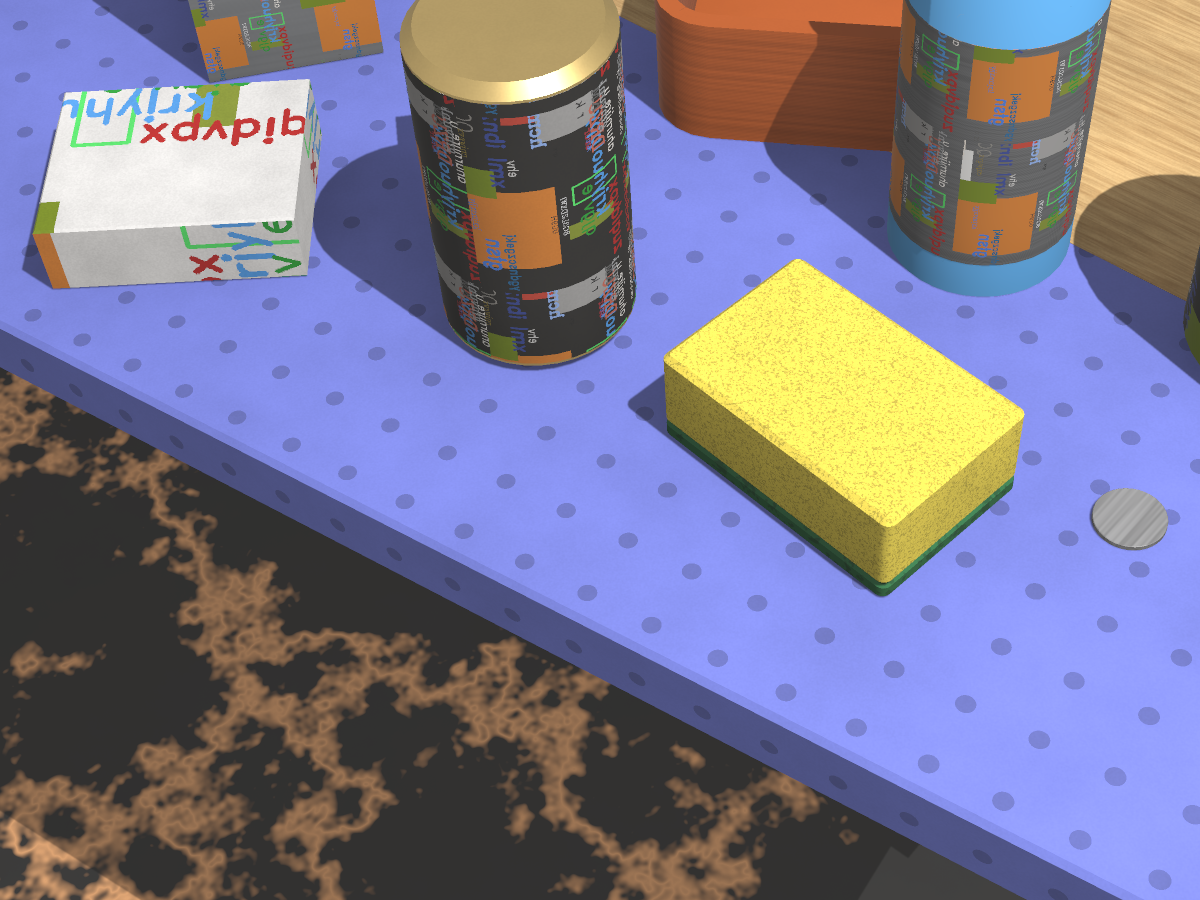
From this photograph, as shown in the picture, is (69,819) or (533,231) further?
(69,819)

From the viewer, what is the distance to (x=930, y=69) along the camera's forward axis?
625 mm

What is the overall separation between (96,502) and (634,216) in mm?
871

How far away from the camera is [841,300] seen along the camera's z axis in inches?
25.12

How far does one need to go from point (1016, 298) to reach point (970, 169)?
0.061 meters

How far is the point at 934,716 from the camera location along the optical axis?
584 millimetres

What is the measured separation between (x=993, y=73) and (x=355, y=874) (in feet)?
2.703

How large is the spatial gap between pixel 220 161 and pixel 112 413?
0.096 meters

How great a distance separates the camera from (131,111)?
2.392 feet

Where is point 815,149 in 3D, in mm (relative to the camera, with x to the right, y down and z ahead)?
(78, -109, 737)

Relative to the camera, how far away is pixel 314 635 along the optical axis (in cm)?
140.7

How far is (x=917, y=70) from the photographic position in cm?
63.2

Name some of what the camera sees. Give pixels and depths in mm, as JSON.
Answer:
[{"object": "can", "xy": [524, 171], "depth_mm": 606}, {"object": "sponge", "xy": [842, 424], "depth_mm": 606}]

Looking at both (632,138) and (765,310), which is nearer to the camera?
(765,310)

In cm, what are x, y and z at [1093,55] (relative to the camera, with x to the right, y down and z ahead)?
(15.1, -12.1, 62.1)

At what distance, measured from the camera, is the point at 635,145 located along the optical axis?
744mm

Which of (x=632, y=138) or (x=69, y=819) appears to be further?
(x=69, y=819)

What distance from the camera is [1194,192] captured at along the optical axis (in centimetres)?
71.2
